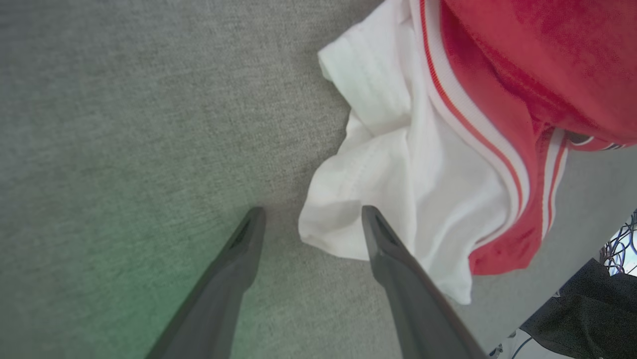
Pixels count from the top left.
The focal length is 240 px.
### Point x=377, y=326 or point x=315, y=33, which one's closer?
point x=315, y=33

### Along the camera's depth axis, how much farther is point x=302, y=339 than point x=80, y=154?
32 millimeters

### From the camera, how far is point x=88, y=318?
82 millimeters

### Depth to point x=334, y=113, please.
111 millimeters

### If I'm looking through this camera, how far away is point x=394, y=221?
103 millimeters

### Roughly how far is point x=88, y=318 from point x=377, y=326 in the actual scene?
126 millimeters

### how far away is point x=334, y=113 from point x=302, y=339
105 millimeters

